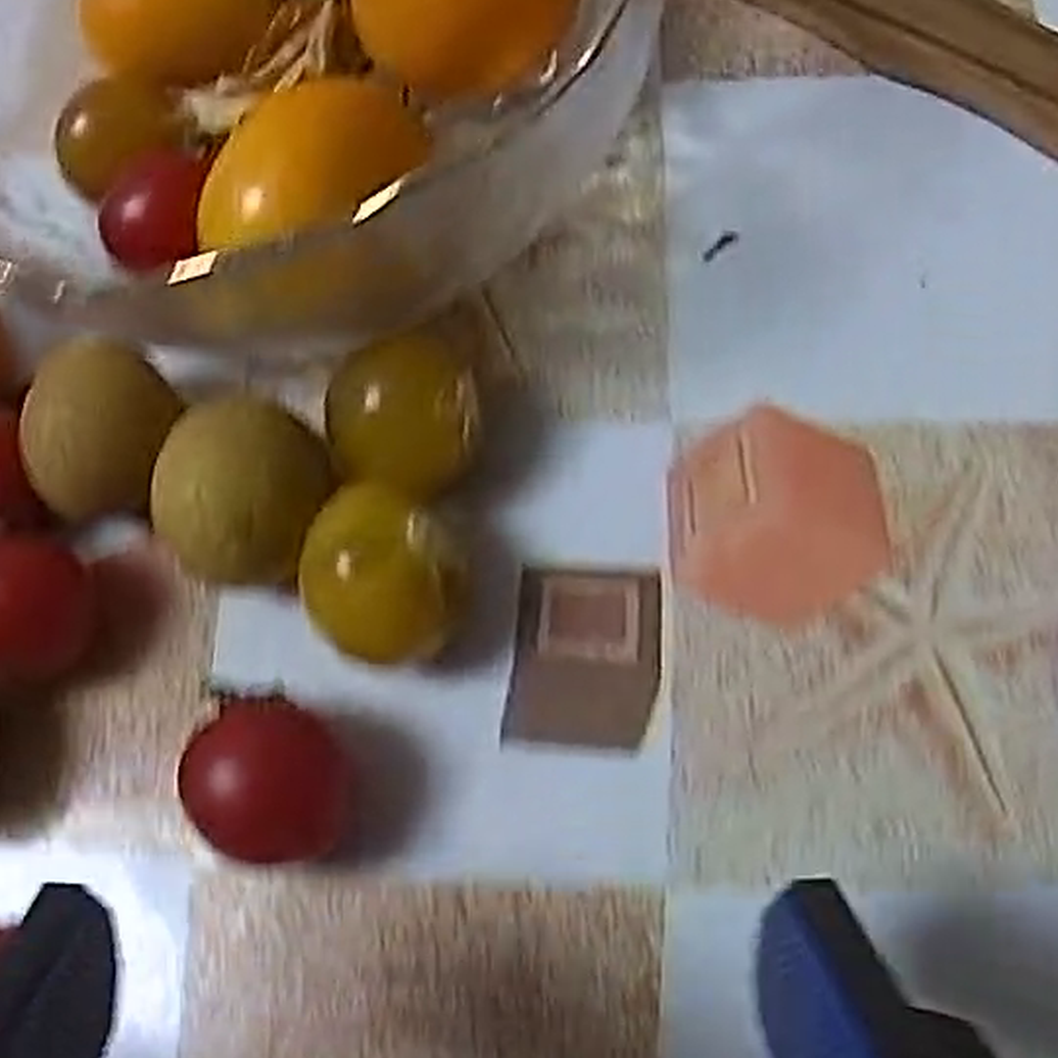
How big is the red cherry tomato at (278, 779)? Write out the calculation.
Real span ≈ 2.2 cm
Edge pixels: (177, 779), (349, 779)
Span in the image = 349 - 177 = 172 px
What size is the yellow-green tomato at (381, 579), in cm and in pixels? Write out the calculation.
Real span ≈ 2.1 cm
Edge pixels: (355, 659), (408, 499)
Span in the image = √((408 - 355)² + (659 - 499)²) = 169 px
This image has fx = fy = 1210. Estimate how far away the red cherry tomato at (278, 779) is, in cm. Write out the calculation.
Distance = focal length · real span / span in the image = 1210 · 2.2 / 172 = 15.5 cm
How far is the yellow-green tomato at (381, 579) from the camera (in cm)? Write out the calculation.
Distance = focal length · real span / span in the image = 1210 · 2.1 / 169 = 15.0 cm
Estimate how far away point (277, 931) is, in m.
0.160
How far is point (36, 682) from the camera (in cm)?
18.1
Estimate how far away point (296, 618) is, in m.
0.173
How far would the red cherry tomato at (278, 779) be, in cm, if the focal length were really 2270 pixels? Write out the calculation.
Distance = focal length · real span / span in the image = 2270 · 2.2 / 172 = 29.0 cm
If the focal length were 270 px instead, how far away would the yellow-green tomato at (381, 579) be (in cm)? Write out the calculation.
Distance = focal length · real span / span in the image = 270 · 2.1 / 169 = 3.4 cm
